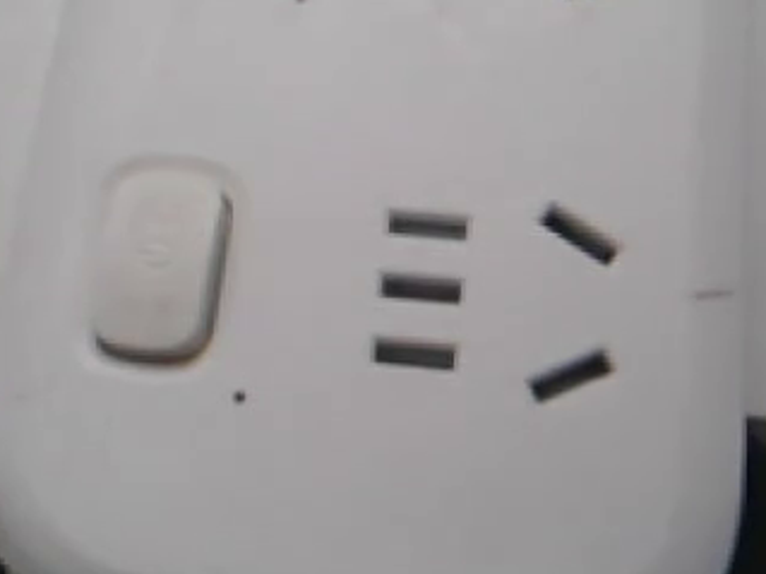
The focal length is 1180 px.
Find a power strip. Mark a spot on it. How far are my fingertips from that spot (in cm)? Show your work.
Where the fingertips would meet: pixel (362, 557), depth ~ 12.0 cm
Power strip: pixel (363, 356), depth ~ 9.5 cm
Ahead = object depth - fingertip depth = 9.5 - 12.0 = -2.5 cm
Right of the fingertips ~ 0.0 cm
Down from the fingertips ~ -2.3 cm
Total distance = sqrt(ahead**2 + right**2 + down**2) = sqrt((-2.5)**2 + 0.0**2 + (-2.3)**2) = 3.4 cm
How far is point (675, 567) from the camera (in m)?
0.09
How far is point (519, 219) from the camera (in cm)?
9.8
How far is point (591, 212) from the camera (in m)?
0.10
